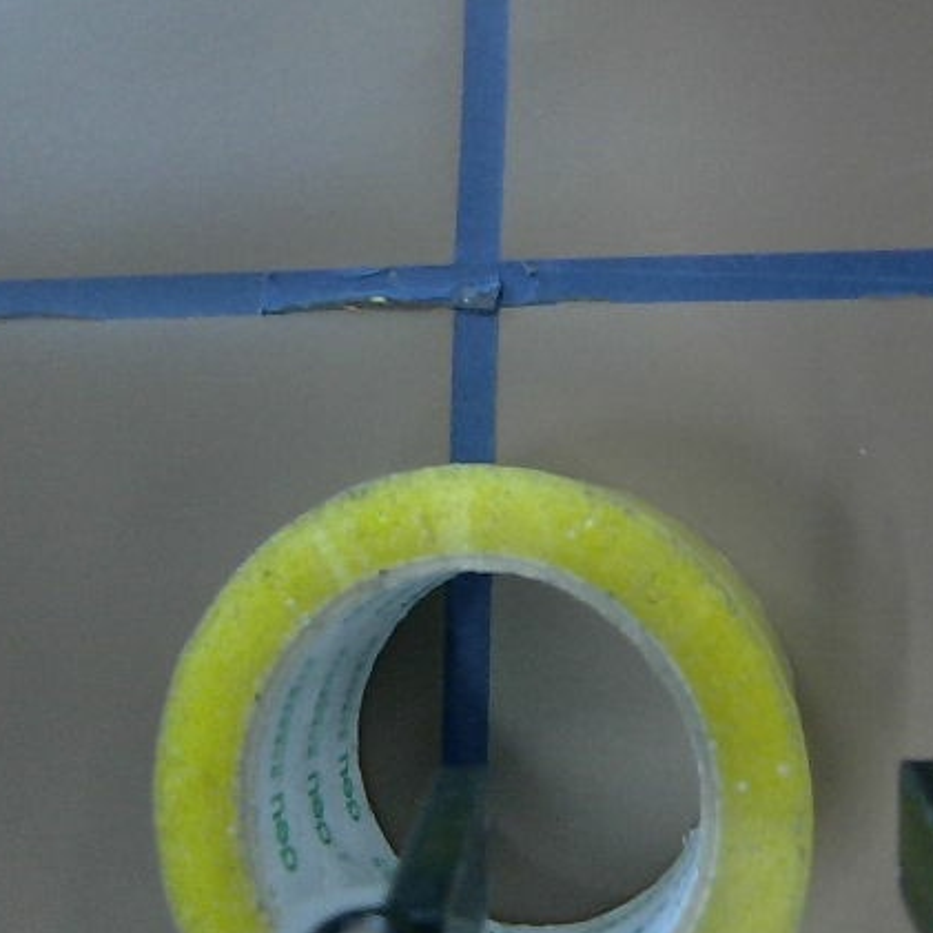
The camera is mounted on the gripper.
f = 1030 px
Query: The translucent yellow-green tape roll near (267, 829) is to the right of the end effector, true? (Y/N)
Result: N
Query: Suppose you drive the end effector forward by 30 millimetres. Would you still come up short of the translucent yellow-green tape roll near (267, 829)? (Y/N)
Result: N
